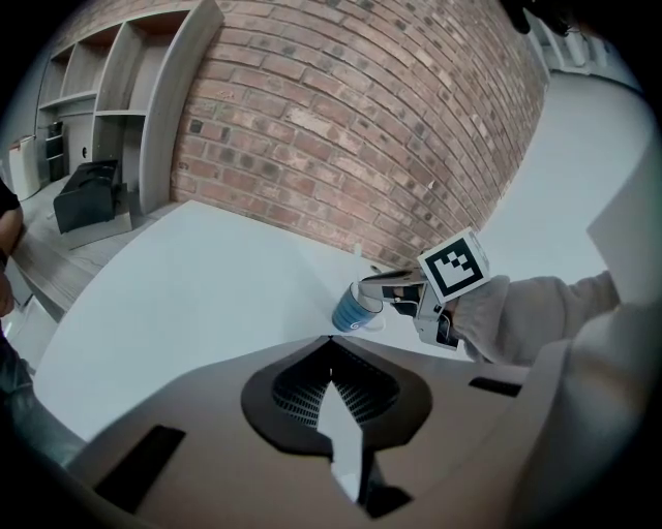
camera range to the spot at (386, 267):
707 mm
the spot at (274, 329) or the spot at (450, 266) in front:
The spot at (450, 266)
the brick wall at pixel (340, 124) range from camera:
353 mm
blue cup position in the image:
(356, 309)
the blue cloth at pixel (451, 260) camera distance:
Not found
